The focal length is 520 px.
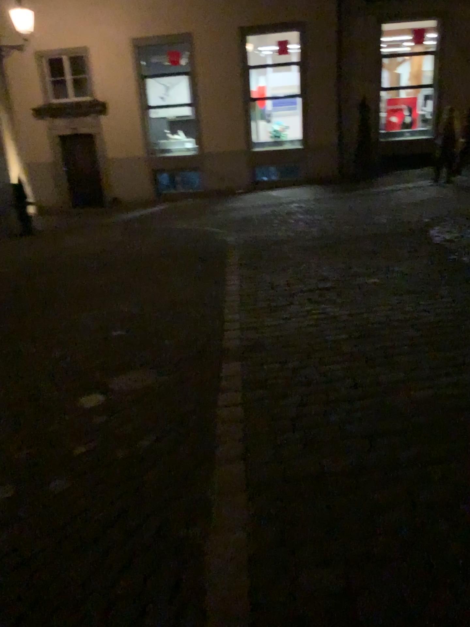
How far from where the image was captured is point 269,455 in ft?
7.97

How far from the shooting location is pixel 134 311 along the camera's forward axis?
4.86 meters

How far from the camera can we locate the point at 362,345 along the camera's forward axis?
353cm

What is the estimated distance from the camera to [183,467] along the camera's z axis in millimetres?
2420

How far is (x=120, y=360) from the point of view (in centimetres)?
375

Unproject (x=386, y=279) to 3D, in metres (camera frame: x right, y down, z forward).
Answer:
(1.43, -0.26, 4.89)

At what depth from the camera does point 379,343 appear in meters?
3.53

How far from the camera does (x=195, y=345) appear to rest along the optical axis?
3912 mm

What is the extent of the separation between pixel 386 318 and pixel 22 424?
2.61m

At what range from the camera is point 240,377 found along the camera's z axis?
3.29 metres

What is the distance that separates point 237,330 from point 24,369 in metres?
1.58

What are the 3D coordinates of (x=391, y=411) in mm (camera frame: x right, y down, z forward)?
(803, 534, 2664)

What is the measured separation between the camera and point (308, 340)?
373 centimetres

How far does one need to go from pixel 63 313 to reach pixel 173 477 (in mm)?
2991

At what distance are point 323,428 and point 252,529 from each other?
0.76m

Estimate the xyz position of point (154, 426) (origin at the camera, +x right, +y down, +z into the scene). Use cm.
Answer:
(-43, 64, 281)
